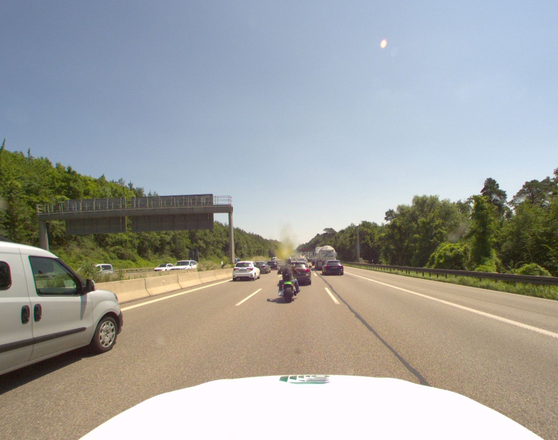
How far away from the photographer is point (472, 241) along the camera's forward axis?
38.1 m

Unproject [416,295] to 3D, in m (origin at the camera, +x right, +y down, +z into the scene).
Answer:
(5.50, 2.99, 11.69)

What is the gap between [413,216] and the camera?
5326 centimetres

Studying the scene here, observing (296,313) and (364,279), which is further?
(364,279)

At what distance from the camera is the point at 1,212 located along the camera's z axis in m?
38.7

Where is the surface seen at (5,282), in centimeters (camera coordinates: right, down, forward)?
(-314, 73, 373)

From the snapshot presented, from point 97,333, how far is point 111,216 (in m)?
34.4

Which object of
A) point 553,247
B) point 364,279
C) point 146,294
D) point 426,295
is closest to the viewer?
point 426,295

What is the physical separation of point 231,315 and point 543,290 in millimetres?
11637

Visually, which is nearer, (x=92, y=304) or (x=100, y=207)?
(x=92, y=304)

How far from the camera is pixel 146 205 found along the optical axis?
1456 inches

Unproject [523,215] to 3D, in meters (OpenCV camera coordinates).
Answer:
(30.34, -0.53, 36.51)

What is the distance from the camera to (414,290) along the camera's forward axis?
13.9 metres

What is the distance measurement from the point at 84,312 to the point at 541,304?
11908 mm

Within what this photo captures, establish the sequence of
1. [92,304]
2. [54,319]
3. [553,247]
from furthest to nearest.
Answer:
[553,247]
[92,304]
[54,319]

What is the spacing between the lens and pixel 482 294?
11638mm

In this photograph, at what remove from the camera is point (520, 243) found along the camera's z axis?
38.3 meters

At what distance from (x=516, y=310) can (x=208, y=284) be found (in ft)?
55.0

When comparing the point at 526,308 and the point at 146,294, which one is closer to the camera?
the point at 526,308

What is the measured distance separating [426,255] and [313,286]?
35.2 metres

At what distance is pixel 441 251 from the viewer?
123 feet

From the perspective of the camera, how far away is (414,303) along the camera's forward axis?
9.72 metres

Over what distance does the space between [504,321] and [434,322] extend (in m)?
1.63
